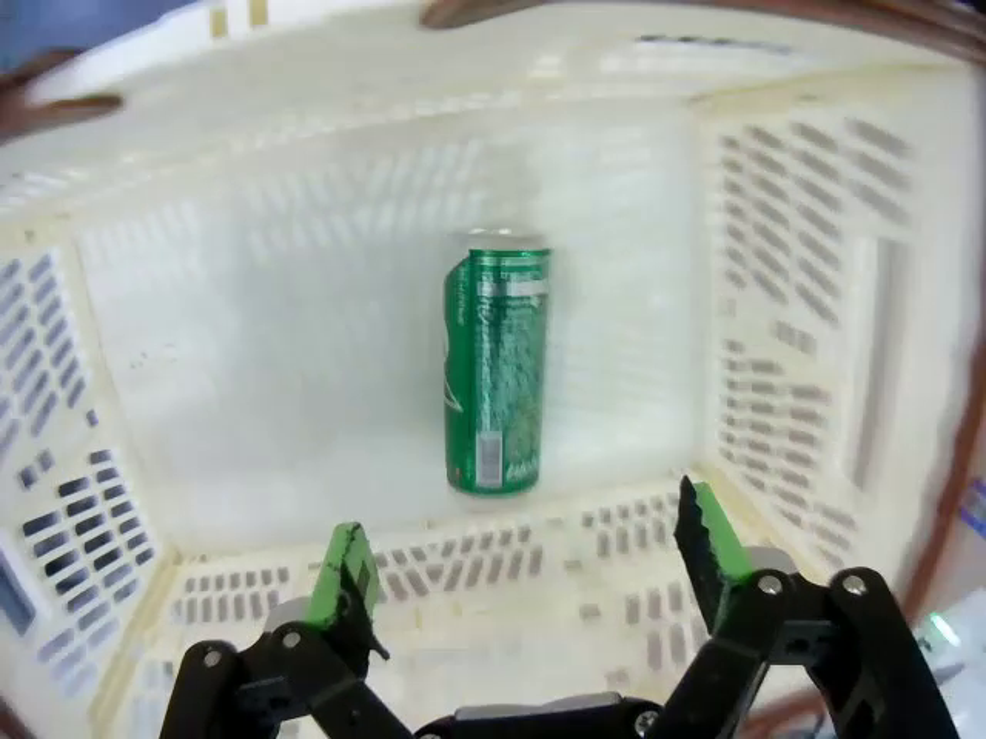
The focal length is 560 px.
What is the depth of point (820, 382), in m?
0.214
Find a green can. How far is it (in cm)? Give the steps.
Pixel: (496, 371)
Opposite edges: (444, 365), (544, 368)
Size in the image = sqrt((544 - 444)^2 + (368 - 365)^2) = 100 px
Actual size ≈ 5.1 cm
Depth = focal length * actual size / size in the image = 560 * 5.1 / 100 = 28.6 cm
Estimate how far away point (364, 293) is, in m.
0.288
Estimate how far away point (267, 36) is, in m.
0.079
